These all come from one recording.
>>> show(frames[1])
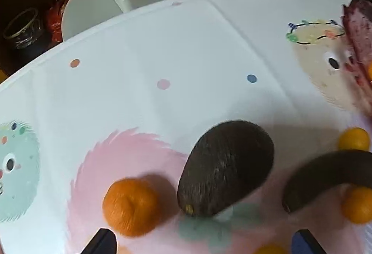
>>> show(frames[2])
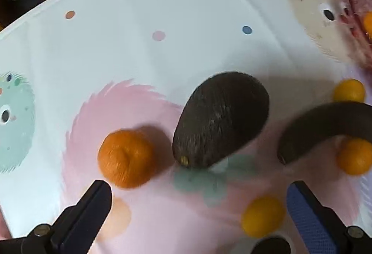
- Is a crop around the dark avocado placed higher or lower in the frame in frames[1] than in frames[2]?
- Lower
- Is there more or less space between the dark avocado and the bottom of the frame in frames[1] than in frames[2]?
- Less
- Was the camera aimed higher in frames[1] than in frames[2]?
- Yes
